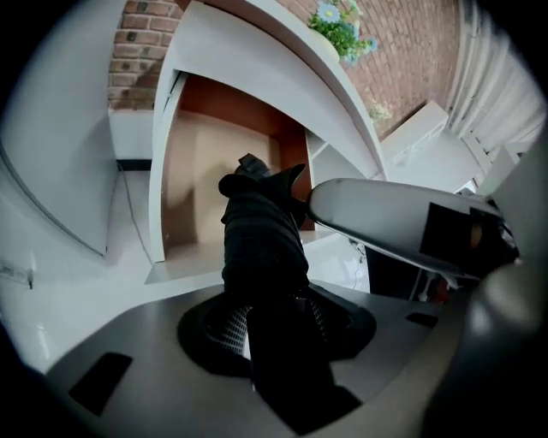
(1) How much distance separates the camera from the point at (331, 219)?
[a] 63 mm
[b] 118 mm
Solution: a
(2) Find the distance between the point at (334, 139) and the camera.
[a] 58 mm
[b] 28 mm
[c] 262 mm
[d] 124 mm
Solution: c
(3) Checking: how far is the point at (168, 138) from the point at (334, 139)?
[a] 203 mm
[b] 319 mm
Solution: b
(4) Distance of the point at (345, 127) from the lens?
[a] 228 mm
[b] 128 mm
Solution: a
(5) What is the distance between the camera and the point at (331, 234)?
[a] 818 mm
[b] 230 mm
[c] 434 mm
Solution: b
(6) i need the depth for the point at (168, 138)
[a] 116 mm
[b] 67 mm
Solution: a
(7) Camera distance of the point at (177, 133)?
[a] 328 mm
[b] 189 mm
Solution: b
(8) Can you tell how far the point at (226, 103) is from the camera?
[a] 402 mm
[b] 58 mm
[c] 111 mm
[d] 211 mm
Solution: d
